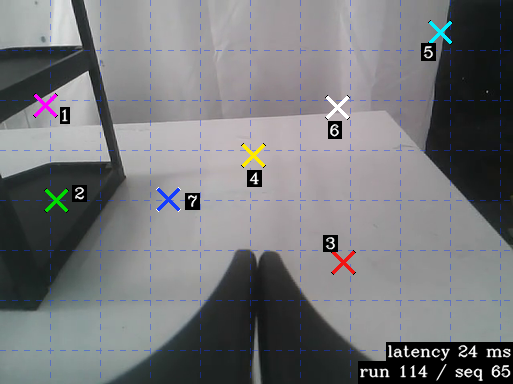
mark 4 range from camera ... 599 mm
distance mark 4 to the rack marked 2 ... 271 mm
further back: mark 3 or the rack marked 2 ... The rack marked 2
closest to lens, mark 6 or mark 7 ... Mark 7
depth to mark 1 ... 819 mm
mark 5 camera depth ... 753 mm
